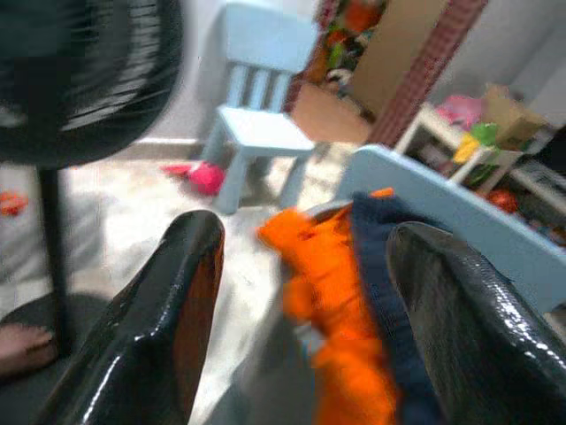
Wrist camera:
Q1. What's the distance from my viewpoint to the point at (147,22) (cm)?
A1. approx. 33.4 cm

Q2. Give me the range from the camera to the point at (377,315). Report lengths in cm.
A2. approx. 31.6 cm

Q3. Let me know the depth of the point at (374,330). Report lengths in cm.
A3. approx. 31.6 cm

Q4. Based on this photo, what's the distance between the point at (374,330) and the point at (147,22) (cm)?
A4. approx. 35.4 cm

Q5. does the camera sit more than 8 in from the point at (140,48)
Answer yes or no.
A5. yes

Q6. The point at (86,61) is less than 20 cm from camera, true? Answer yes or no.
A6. no

